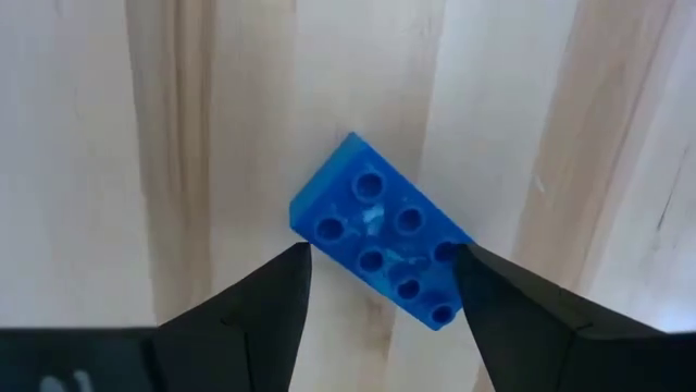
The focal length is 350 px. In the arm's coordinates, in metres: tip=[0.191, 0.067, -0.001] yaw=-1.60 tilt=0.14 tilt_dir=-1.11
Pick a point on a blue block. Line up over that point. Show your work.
Blue block: pixel (383, 259)
Where the gripper would land: (385, 257)
Gap right in the image ≈ -0.001 m
Gap up in the image ≈ 0.001 m
Image right, in the arm's axes = (cos(yaw), sin(yaw)) = (cos(-1.60), sin(-1.60)) = (-0.029, -1.000)
Image up, in the arm's axes = (-sin(yaw), cos(yaw)) = (1.000, -0.029)
Move = gap right * image right + gap up * image up = -0.001 * (-0.029, -1.000) + 0.001 * (1.000, -0.029) = (0.001, 0.001) m
Target = tip + move = (0.191, 0.067) + (0.001, 0.001) = (0.192, 0.068) m
Distance to move = sqrt(0.001^2 + 0.001^2) = 0.001 m
Already lined up (within 0.02 m)? 0.001 < 0.02, so yes
